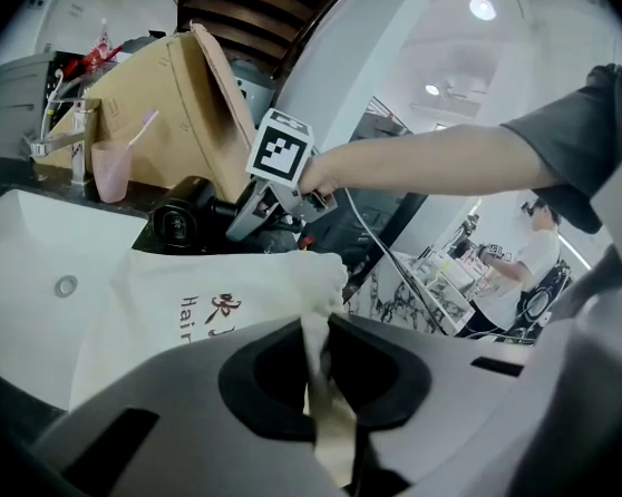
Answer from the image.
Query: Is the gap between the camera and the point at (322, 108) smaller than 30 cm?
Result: No
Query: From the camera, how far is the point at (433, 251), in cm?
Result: The depth is 78.7 cm.
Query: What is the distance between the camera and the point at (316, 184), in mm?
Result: The depth is 226 mm.
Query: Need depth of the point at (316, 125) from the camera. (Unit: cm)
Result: Looks like 60.8 cm.
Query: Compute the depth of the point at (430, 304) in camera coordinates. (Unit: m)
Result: Maybe 0.567 m.
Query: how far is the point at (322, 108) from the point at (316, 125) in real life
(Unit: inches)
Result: I'd say 3.2 in.
